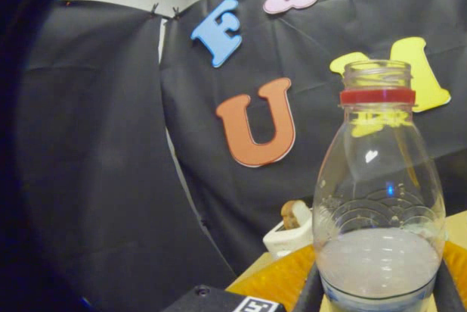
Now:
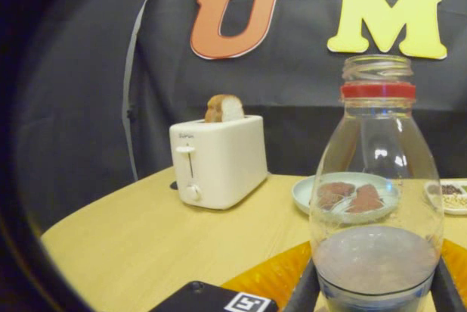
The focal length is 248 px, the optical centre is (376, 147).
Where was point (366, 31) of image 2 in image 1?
hidden
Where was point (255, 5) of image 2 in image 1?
[272, 108]
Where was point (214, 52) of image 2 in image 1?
[259, 160]
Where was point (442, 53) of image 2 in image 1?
[446, 97]
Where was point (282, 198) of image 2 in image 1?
hidden
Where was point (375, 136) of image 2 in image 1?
moved
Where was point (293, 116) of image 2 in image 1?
hidden
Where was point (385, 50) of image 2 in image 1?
hidden
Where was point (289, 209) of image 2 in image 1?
hidden
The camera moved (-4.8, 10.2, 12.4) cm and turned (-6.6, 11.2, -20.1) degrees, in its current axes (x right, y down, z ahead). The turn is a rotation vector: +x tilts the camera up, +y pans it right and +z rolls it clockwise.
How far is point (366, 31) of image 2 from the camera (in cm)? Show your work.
Match in image 1: hidden, so can't triangulate
Depth by eye ≈ 61.5 cm
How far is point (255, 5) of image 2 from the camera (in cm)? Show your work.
Match in image 1: (272, 108)
Lens distortion: too large to triangulate
Depth by eye ≈ 54.8 cm
